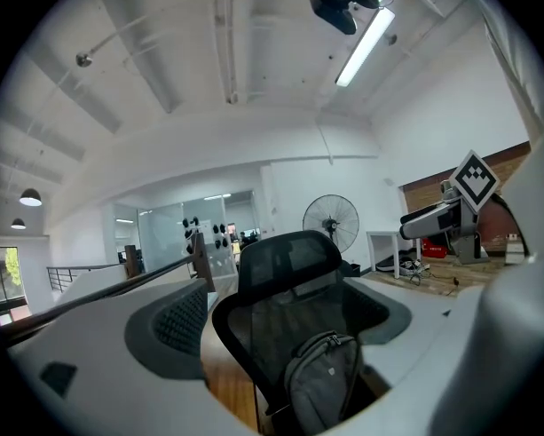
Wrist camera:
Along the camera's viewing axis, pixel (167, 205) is 333 centimeters out.
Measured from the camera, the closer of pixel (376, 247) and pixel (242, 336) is pixel (242, 336).
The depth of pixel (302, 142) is 198 centimeters.
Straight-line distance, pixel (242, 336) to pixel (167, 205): 427 centimeters.
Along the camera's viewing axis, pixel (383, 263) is 191 centimeters out.
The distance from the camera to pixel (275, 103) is 197 centimeters.
